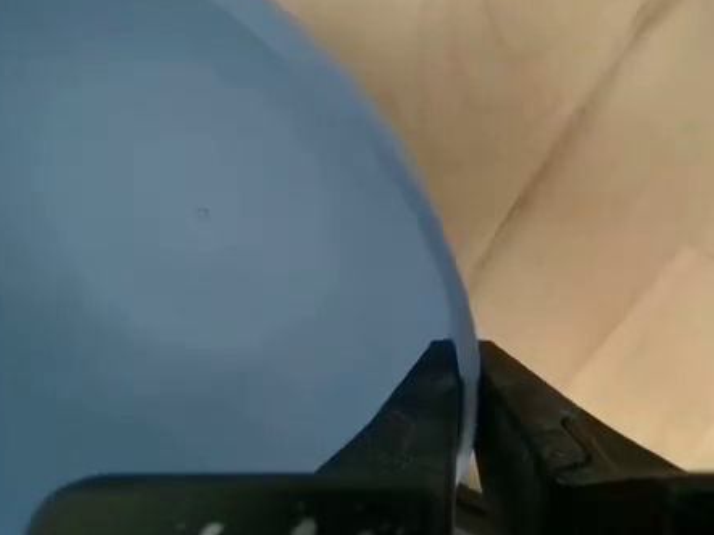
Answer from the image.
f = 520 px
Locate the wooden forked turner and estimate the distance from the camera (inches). Not found
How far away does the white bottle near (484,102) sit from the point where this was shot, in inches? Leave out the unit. No white bottle visible
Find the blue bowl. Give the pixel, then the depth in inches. (144,261), 6.1 inches
